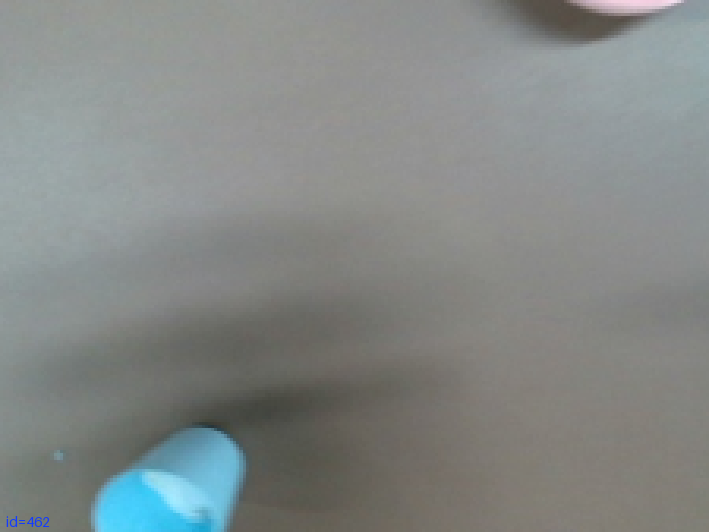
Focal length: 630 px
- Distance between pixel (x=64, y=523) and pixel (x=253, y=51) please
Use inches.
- About 14.4 in
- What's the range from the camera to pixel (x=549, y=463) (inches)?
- About 16.4 in
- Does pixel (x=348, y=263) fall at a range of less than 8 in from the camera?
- No
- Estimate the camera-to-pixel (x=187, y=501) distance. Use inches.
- About 14.8 in
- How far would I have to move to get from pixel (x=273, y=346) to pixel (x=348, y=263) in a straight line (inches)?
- About 3.0 in
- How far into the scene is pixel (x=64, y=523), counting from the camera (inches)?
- About 18.5 in
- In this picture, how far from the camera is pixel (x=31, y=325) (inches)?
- About 17.3 in
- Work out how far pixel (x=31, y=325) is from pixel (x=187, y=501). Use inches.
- About 6.6 in
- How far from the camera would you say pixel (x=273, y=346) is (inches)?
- About 16.7 in
